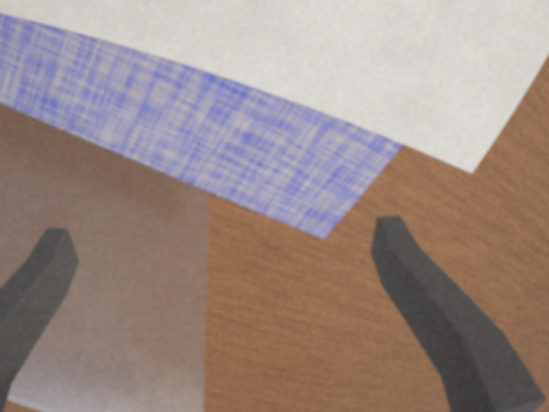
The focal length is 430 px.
the surface at (496,162) or the surface at (191,269) farther away	The surface at (496,162).
farther object (the surface at (238,218) | the surface at (83,49))	The surface at (238,218).
the surface at (78,366) range from camera	0.451 metres.
camera-to-surface at (195,96) distance	0.302 metres.
dist the surface at (83,49) to the surface at (238,218)	1.098 metres.
depth to the surface at (365,145)	0.343 metres.
